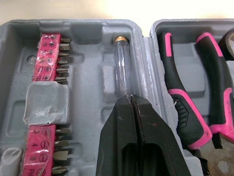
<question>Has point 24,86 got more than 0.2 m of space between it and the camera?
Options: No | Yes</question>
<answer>No</answer>
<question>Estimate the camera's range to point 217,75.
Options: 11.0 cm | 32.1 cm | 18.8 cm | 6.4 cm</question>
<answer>11.0 cm</answer>
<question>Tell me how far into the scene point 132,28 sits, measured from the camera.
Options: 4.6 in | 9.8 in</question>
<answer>4.6 in</answer>
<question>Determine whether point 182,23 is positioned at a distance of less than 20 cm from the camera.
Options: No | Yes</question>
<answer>Yes</answer>
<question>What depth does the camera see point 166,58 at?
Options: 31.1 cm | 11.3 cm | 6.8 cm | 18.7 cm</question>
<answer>11.3 cm</answer>
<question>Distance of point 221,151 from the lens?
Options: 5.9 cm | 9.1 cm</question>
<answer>9.1 cm</answer>
